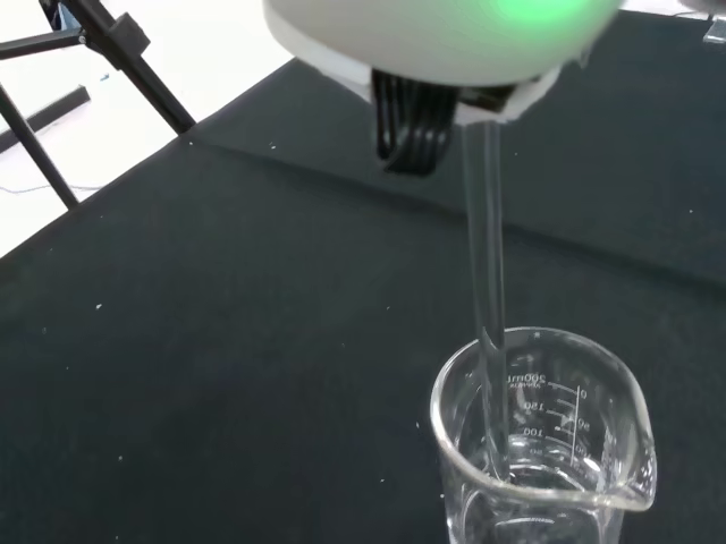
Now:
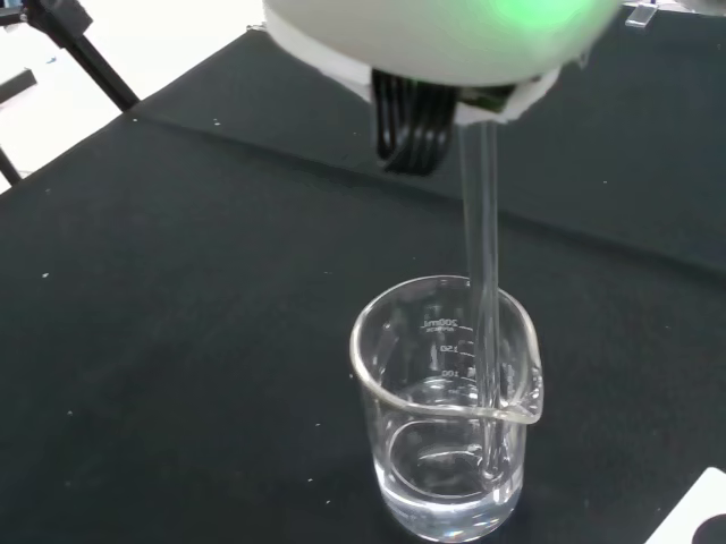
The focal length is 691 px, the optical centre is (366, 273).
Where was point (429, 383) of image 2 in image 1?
[509, 441]
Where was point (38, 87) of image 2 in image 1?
[91, 104]
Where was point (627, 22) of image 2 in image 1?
[705, 37]
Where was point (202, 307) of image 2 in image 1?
[259, 342]
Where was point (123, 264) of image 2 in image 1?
[177, 294]
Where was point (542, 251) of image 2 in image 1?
[624, 287]
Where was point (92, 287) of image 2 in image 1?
[146, 318]
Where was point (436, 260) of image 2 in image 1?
[506, 295]
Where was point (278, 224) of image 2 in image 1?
[337, 254]
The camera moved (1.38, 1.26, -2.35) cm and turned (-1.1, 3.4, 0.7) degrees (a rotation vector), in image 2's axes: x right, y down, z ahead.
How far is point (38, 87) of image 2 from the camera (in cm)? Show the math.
Match in image 1: (91, 104)
Lens distortion: small
Without the rotation = (91, 104) rotated by (1.1, -3.4, -0.7) degrees = (39, 89)
Parallax in y = 89 - 87 = 2 px, too small to triangulate
Depth ≈ 232.7 cm
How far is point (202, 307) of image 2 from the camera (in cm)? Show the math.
Match in image 1: (259, 342)
Lens distortion: small
Without the rotation = (259, 342) rotated by (1.1, -3.4, -0.7) degrees = (218, 331)
Parallax in y = 331 - 307 = 24 px
Pixels from centre = 331 - 273 = 58 px
Depth = (focal length × move down - pixels from centre × move ahead) / parallax = (691 × 1.26 - 58 × (-2.35)) / 24 = (870.66 - (-136.3)) / 24 = 1006.96 / 24 = 42.0 cm
